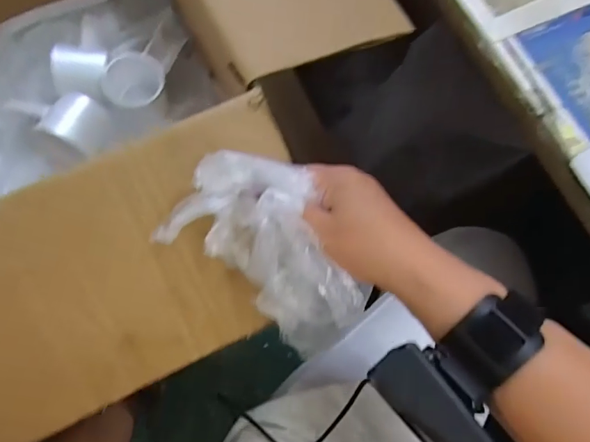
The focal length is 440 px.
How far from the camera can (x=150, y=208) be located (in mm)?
308

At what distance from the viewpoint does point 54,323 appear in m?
0.306

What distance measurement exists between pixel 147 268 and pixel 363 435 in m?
0.229

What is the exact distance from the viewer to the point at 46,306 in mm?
304

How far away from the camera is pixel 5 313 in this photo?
29.9cm

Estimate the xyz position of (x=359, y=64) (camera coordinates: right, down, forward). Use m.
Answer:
(0.134, -0.325, 0.922)

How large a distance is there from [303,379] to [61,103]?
0.372 meters

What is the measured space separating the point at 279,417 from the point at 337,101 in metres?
0.686

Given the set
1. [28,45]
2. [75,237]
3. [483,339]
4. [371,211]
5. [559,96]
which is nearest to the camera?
[483,339]

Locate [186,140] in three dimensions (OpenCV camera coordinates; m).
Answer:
(-0.075, -0.057, 0.309)

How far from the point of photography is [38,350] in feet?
1.001

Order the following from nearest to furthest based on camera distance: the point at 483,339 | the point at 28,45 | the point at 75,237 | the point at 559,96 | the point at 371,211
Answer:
the point at 483,339
the point at 371,211
the point at 75,237
the point at 559,96
the point at 28,45

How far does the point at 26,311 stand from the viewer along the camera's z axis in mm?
302

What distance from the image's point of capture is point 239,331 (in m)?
0.328

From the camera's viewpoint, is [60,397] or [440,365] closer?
[440,365]

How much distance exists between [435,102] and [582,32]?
1.419 ft

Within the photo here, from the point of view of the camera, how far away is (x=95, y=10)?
0.520 meters

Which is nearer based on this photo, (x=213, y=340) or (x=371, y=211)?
(x=371, y=211)

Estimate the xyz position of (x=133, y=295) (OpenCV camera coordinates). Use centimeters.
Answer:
(-11.3, 5.2, 31.0)

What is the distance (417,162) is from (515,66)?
0.486 m

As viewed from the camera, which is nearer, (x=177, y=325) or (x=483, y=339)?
(x=483, y=339)

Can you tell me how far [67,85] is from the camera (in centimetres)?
45.9

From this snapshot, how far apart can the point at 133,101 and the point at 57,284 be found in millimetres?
257
